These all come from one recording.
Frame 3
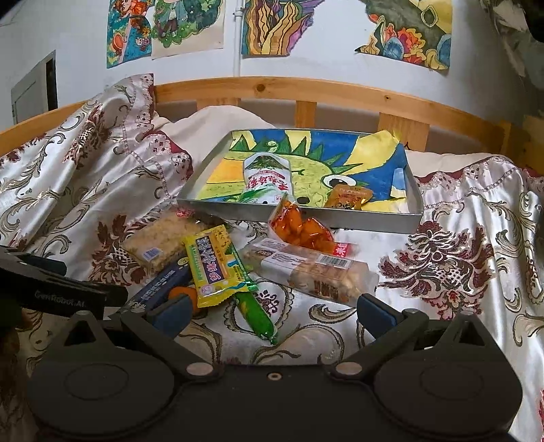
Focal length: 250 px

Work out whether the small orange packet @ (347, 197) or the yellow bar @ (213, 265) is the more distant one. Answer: small orange packet
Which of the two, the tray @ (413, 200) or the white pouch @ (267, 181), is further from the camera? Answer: white pouch
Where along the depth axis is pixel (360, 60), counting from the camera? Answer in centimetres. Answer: 47.4
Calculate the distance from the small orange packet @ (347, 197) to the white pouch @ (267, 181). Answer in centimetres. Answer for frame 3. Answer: 12.3
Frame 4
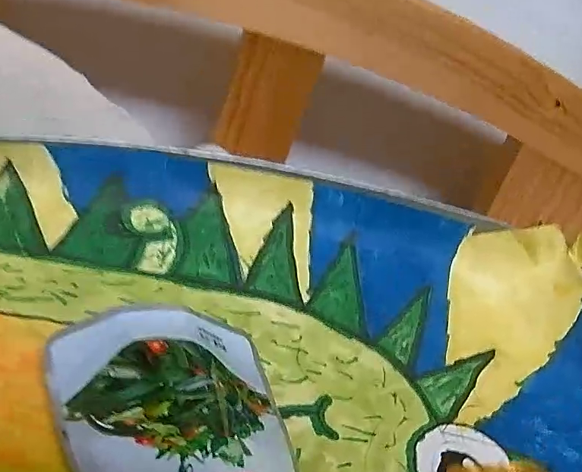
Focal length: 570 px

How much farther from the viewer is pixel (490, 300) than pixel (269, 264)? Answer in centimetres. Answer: 4.2
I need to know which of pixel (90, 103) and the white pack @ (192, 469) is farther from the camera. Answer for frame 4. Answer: pixel (90, 103)
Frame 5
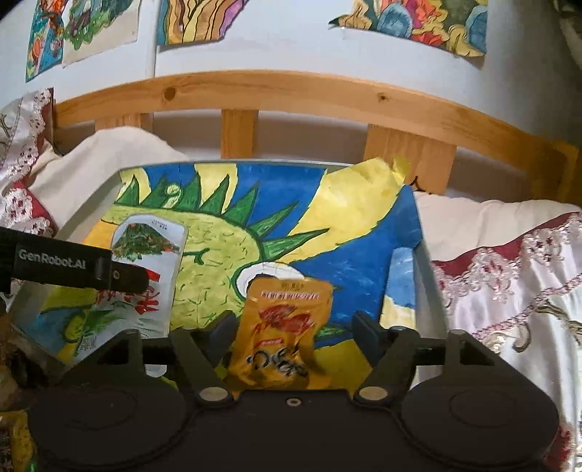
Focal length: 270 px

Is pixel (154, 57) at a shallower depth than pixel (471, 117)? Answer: no
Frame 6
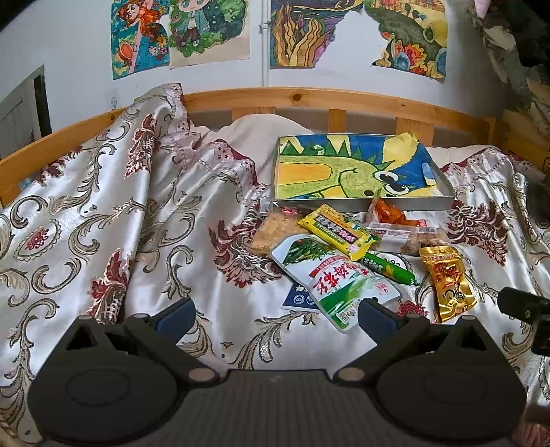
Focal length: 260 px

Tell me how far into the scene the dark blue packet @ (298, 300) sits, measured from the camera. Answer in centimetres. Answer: 27.9
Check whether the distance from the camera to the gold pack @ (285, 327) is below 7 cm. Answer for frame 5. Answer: no
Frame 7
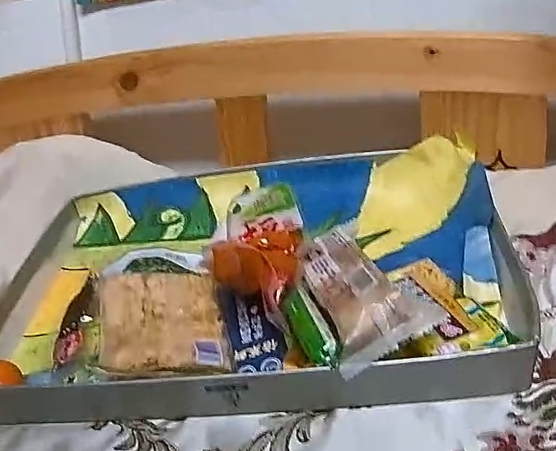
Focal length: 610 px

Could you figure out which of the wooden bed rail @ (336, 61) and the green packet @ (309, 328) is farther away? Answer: wooden bed rail
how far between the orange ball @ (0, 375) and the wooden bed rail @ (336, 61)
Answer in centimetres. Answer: 38.4
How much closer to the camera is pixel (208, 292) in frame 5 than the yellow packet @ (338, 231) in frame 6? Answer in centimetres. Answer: 14.0
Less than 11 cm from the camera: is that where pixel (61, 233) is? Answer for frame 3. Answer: no
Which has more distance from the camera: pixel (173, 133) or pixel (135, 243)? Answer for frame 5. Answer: pixel (173, 133)
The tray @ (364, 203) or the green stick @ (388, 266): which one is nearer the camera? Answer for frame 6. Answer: green stick
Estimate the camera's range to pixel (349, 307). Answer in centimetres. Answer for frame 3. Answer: 20.5
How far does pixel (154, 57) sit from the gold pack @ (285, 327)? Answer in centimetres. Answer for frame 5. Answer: 48.4
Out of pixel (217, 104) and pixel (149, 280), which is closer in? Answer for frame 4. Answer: pixel (149, 280)
